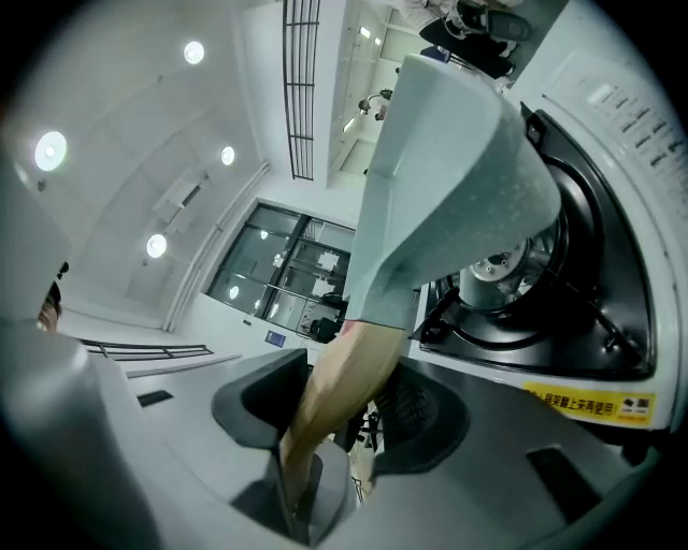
I need the depth offset of the point at (337, 170) relative to the handle located at (344, 376), please.

Around 4.68 meters

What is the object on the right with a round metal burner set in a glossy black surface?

A gas stove

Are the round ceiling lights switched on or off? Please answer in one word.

On

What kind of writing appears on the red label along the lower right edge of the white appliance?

The label is yellow rather than red, and it bears Chinese characters.

